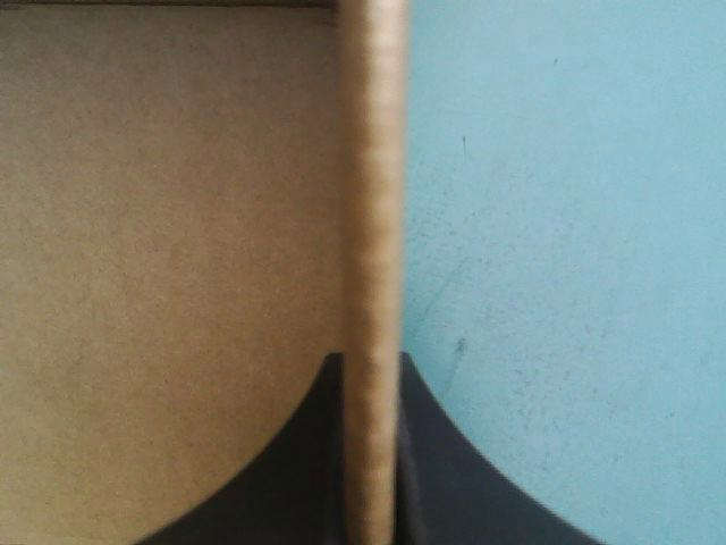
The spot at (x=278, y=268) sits 16.6 cm from the camera.
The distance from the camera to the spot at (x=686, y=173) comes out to 38.5 cm.
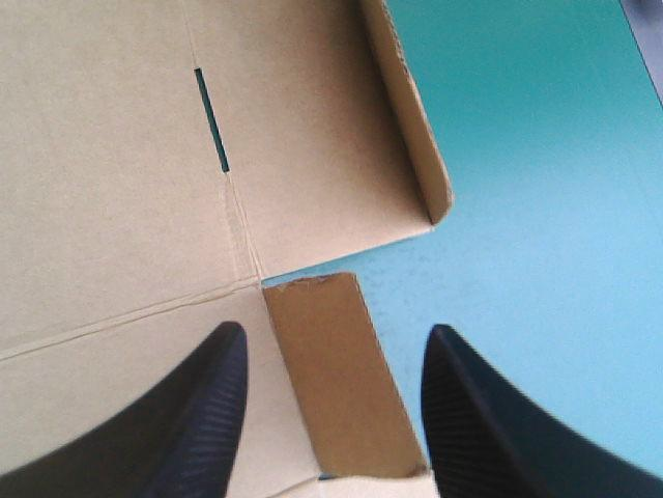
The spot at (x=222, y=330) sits 11.1 cm from the camera.
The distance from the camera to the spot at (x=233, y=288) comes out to 25.8 cm.
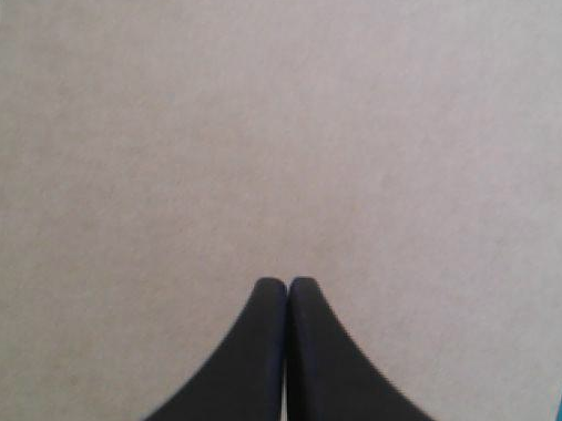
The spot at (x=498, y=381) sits 25.0 cm from the camera.
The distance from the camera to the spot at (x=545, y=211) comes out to 24.1 cm.
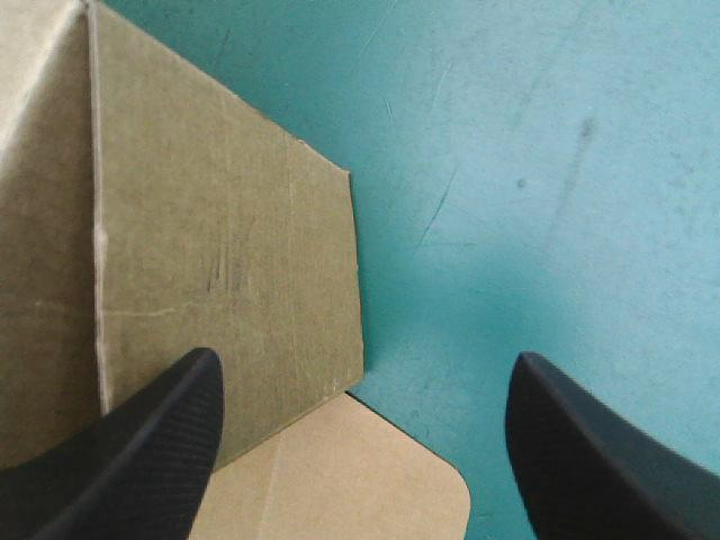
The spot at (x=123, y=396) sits 10.9 cm from the camera.
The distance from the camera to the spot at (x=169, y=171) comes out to 12.9 cm.
